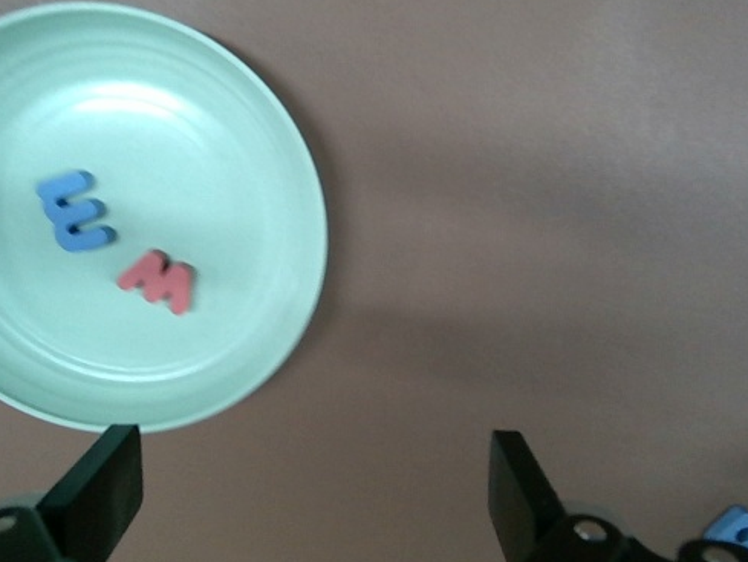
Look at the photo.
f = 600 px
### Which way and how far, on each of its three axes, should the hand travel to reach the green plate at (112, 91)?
102 mm to the left, 119 mm up and 121 mm forward

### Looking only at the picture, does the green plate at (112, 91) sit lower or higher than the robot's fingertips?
higher

